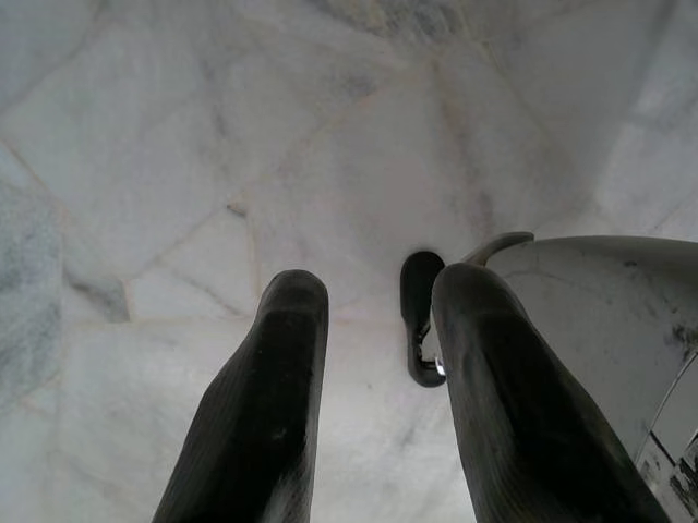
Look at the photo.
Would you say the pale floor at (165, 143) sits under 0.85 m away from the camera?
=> Yes
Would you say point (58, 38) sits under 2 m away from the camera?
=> Yes
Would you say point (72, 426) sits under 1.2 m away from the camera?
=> Yes
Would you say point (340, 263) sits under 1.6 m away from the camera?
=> Yes
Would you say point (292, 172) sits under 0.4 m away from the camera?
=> No
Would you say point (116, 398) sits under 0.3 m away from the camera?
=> No
